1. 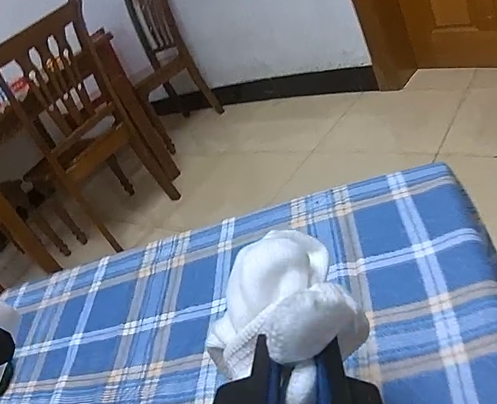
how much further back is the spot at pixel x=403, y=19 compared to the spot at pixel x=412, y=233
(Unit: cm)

142

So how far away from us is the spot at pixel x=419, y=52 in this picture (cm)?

175

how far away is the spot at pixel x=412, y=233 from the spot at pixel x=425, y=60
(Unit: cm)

177

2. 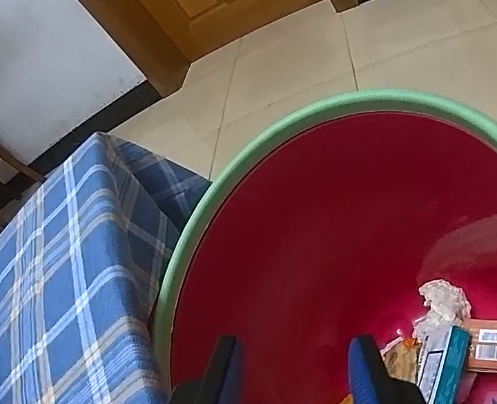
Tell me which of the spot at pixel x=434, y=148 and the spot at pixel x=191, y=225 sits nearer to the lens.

spot at pixel x=434, y=148

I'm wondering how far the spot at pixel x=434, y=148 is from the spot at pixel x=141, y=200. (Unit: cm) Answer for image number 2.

28

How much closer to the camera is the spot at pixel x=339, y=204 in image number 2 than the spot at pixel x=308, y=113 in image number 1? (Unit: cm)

159

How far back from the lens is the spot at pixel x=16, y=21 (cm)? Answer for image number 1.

234

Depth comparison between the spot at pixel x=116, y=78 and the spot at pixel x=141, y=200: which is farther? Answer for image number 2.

spot at pixel x=116, y=78

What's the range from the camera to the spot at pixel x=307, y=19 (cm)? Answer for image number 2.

167

